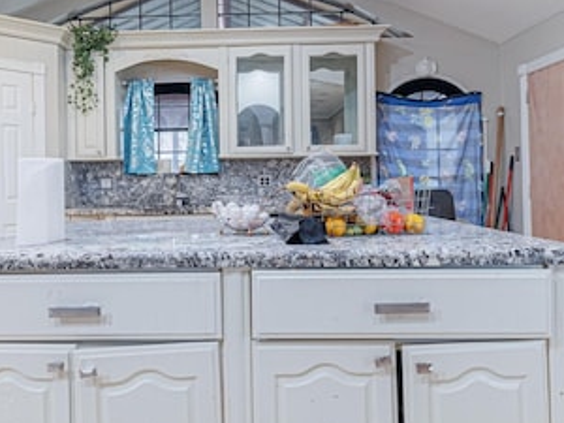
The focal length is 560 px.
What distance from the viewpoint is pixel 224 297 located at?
4.36 feet

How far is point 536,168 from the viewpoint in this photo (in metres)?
4.19

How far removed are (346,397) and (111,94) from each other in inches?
138

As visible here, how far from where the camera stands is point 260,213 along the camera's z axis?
65.9 inches

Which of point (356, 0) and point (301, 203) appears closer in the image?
point (301, 203)

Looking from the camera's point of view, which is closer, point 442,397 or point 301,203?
point 442,397

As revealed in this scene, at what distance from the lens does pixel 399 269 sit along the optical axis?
134 cm

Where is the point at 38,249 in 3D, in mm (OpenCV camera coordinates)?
(-622, 95, 1377)

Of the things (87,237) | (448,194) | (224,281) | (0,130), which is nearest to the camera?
(224,281)

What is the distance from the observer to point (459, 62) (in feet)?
15.3

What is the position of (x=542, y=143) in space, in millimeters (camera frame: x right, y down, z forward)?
(1809, -485, 4091)

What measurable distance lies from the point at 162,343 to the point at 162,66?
3.55 metres

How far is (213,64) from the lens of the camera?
13.9ft

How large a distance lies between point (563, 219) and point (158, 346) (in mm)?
3368

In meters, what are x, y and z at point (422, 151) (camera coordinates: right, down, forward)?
(1.10, -0.49, 4.55)

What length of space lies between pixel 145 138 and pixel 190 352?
3244mm

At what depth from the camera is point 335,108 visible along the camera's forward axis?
4.33 m

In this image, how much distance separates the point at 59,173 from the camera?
1.52m

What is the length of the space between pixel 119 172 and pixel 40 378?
3420 mm

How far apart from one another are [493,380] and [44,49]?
3.74 meters

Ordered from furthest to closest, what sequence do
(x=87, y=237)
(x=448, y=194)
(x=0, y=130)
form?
1. (x=448, y=194)
2. (x=0, y=130)
3. (x=87, y=237)

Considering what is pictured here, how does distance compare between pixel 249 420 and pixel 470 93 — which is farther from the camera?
pixel 470 93

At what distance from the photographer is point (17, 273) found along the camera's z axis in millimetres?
1287
